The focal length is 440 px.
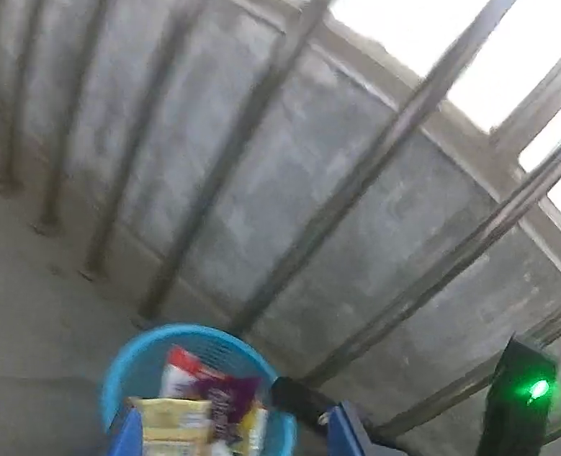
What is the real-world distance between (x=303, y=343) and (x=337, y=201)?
0.302 m

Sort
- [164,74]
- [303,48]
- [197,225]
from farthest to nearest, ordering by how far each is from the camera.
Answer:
1. [197,225]
2. [164,74]
3. [303,48]

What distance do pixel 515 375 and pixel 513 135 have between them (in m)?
0.335

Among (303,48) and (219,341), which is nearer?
(303,48)

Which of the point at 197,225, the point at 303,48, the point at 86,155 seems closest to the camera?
the point at 303,48

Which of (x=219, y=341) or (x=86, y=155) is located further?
(x=86, y=155)

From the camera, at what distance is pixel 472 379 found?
0.557 metres

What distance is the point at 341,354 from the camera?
0.624 m

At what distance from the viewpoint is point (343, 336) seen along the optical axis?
69.2 cm

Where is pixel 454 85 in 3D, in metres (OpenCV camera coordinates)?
(0.193, -0.163, 0.447)

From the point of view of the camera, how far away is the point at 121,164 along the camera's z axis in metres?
0.667

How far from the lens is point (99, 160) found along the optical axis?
2.481ft

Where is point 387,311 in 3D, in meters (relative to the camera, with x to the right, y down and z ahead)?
(0.144, 0.108, 0.574)

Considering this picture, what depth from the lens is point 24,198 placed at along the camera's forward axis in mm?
846

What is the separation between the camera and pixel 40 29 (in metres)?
0.660

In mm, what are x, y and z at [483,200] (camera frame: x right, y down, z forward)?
(241, -40, 487)

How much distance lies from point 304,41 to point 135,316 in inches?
22.88

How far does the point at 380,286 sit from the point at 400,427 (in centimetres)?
24.0

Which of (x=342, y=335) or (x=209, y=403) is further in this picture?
(x=342, y=335)

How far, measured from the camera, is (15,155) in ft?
2.662

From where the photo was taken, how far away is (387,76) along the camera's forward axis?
481 mm

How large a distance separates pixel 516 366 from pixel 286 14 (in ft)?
1.511

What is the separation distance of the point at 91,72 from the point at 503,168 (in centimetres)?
61.4
